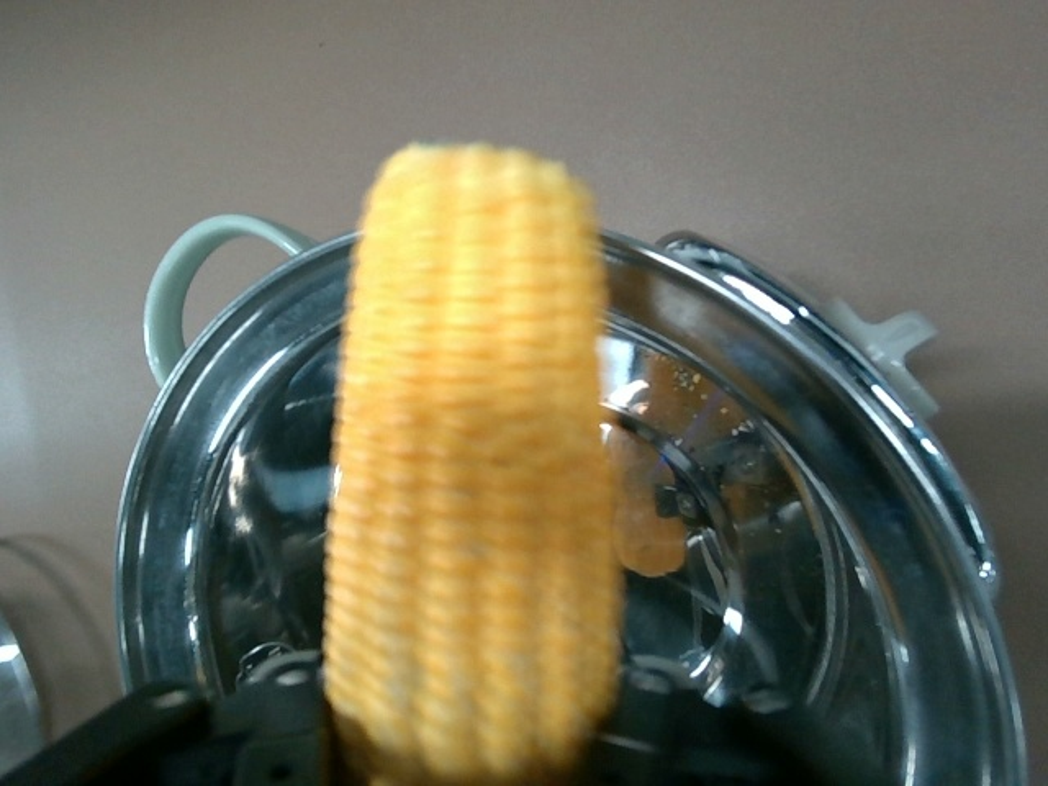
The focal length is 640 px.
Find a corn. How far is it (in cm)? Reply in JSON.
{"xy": [475, 606], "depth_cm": 9.6}
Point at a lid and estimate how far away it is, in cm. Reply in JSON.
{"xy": [803, 541], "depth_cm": 15.8}
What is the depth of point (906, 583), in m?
0.132
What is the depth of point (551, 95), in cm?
27.7
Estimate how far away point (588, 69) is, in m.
0.270
